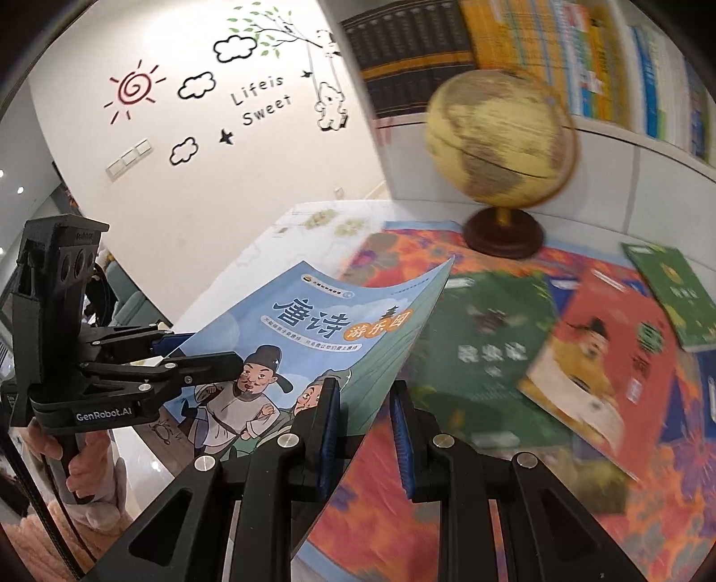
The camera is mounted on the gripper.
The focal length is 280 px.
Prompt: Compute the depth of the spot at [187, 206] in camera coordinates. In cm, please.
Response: 112.0 centimeters, roughly.

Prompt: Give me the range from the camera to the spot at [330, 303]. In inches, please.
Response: Depth: 8.1 inches.

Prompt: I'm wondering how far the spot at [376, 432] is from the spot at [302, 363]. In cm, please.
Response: The distance is about 11.8 centimeters.

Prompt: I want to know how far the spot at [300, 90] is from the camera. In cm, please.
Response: Depth: 138.3 centimeters.

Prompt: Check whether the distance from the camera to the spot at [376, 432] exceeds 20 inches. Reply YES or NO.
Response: NO.

